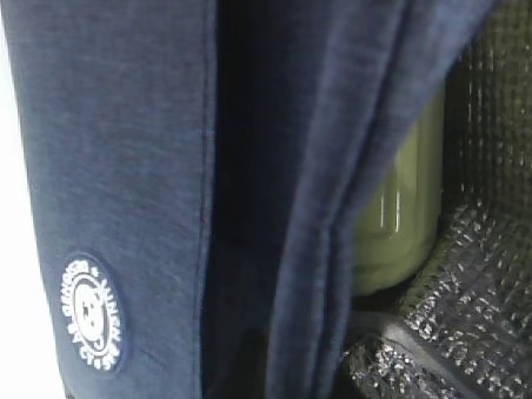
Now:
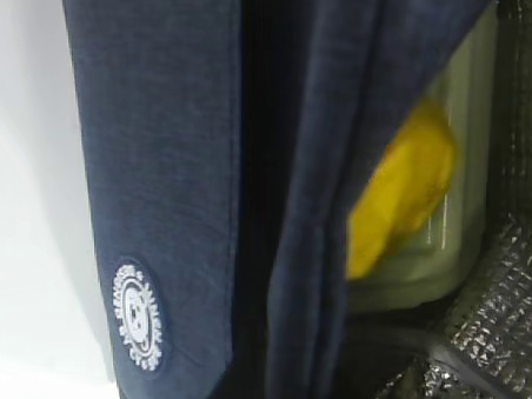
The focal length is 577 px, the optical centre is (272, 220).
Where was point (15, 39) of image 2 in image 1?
out of view
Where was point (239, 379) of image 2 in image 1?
on the gripper
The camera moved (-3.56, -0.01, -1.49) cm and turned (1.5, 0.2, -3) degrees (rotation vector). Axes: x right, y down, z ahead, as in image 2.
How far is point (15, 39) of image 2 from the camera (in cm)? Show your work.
Same point in image 1: out of view, so can't triangulate
Depth by eye ≈ 21.0 cm
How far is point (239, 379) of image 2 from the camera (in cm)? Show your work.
Same point in image 1: it moves with the camera, so can't triangulate
Depth by eye ≈ 9.5 cm
